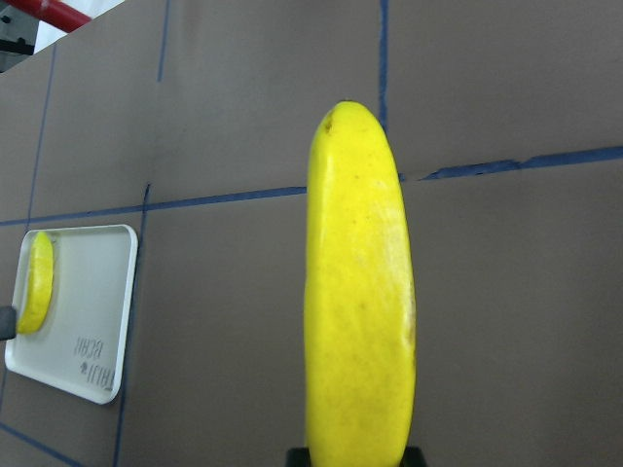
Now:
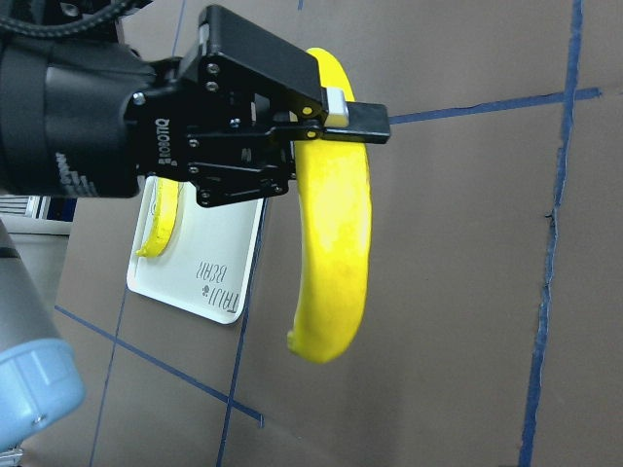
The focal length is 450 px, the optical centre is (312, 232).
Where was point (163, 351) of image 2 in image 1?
[45, 435]
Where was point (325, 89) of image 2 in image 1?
moved
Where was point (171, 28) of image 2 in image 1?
[41, 89]
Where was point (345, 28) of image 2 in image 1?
[200, 102]
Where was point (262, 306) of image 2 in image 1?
[138, 383]
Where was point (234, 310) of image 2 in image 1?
[111, 388]
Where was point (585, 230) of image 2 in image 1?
hidden
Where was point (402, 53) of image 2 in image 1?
[249, 130]
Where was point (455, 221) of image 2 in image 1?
[300, 293]
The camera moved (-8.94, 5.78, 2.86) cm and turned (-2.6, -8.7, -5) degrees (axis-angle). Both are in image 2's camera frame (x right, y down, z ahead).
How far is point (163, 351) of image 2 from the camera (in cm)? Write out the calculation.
In image 1: (45, 435)
Lens distortion: small
With the camera's turn undone = (45, 435) rotated by (2.6, 8.7, 5) degrees = (120, 378)
Disparity in x = 120 − 163 = -43 px
Pixels from centre = 120 − 312 = -192 px
Depth = (focal length × move right − pixels from centre × move ahead) ÷ disparity = (450 × (-8.94) − (-192) × 2.86) ÷ (-43) = (-4023 − (-549.12)) ÷ (-43) = -3473.88 ÷ (-43) = 80.8 cm
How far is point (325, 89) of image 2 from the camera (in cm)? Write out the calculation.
In image 1: it moved, so can't triangulate
Estimated depth ≈ 21.7 cm
